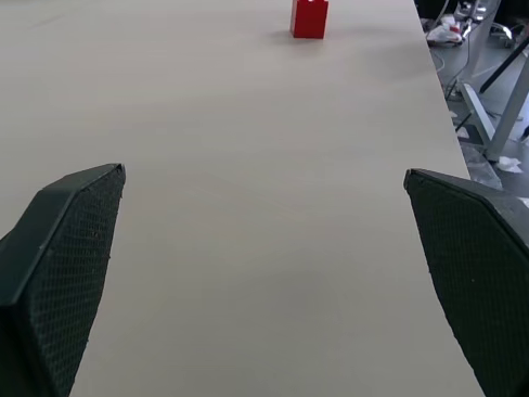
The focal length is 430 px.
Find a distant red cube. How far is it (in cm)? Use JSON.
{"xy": [310, 13], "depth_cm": 41.9}
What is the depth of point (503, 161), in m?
1.305
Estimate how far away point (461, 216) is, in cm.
7.9
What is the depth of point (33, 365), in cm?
6.1
